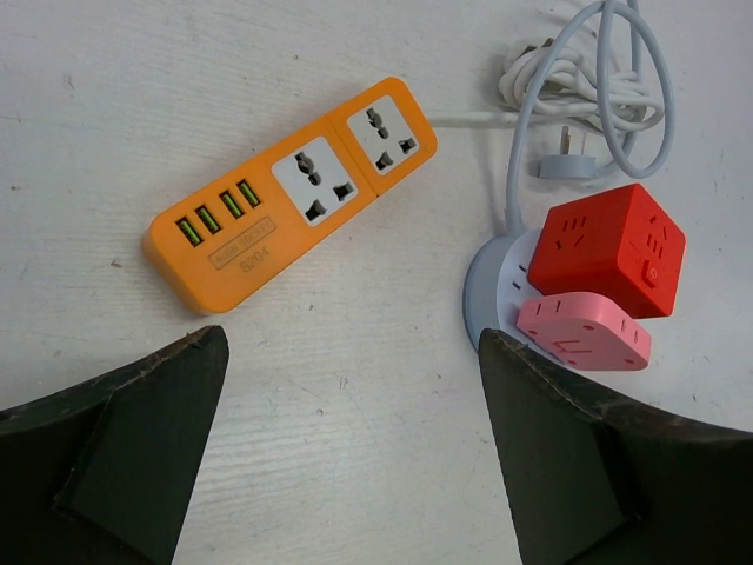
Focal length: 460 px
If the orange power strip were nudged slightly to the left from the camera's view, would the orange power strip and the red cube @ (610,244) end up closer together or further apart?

Further apart.

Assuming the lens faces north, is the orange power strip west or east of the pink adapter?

West.

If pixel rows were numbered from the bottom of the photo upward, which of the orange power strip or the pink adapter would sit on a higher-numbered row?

The orange power strip.

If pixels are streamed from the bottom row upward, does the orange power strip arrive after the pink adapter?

Yes.

